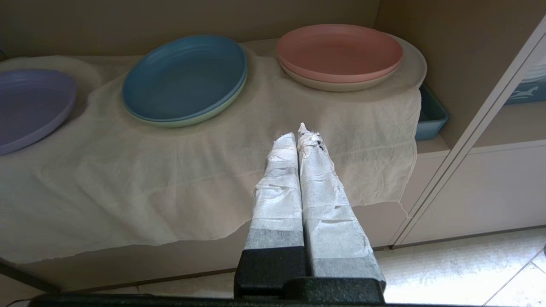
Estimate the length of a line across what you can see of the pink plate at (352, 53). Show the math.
Actual span ≈ 18.2 cm
Edge pixels: (278, 53), (402, 53)
Span in the image = 402 - 278 = 124 px
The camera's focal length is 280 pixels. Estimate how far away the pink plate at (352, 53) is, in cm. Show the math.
Depth = focal length * actual span / span in the image = 280 * 18.2 / 124 = 41.1 cm
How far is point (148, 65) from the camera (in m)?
0.443
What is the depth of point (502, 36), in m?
0.309
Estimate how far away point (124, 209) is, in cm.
38.9
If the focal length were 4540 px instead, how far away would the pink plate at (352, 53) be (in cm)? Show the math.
Depth = focal length * actual span / span in the image = 4540 * 18.2 / 124 = 666.4 cm
